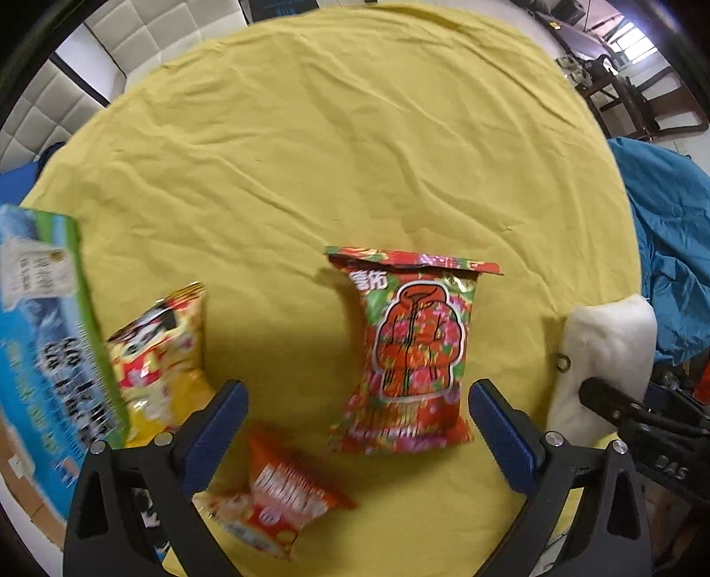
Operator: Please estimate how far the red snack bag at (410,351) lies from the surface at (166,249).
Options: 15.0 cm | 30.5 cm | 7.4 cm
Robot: 15.0 cm
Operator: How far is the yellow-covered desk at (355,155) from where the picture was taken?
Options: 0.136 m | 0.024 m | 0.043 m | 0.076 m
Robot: 0.136 m
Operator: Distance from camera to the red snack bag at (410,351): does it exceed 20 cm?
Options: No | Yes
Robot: No
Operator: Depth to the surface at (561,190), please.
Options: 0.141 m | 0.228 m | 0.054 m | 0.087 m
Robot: 0.141 m
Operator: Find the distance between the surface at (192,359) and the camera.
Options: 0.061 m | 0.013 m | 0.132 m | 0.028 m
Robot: 0.132 m
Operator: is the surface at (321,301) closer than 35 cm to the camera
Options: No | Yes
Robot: Yes
